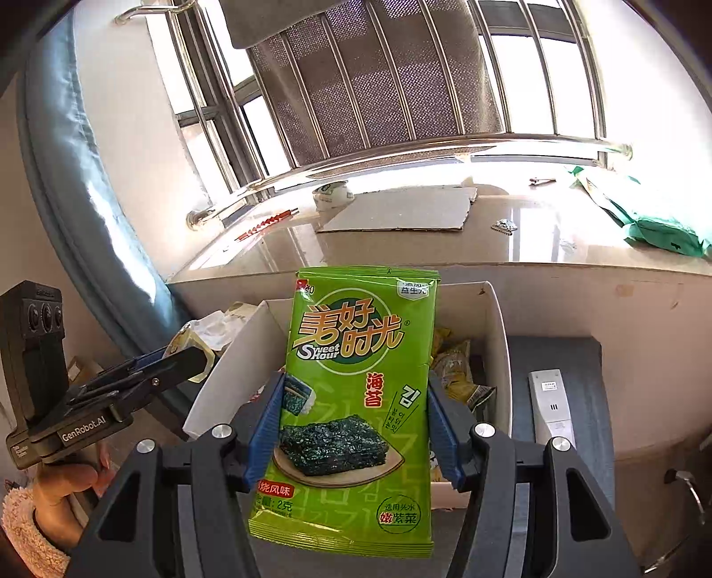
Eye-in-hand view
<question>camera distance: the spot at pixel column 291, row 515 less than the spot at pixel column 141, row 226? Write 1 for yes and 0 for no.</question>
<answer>1</answer>
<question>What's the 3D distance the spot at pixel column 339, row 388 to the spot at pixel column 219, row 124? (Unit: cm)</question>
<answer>107</answer>
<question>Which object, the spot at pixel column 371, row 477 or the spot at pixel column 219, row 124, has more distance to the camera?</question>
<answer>spot at pixel column 219, row 124</answer>
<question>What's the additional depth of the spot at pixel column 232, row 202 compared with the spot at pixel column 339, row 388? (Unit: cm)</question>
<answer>67</answer>
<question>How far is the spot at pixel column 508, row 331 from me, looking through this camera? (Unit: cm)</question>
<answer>34</answer>
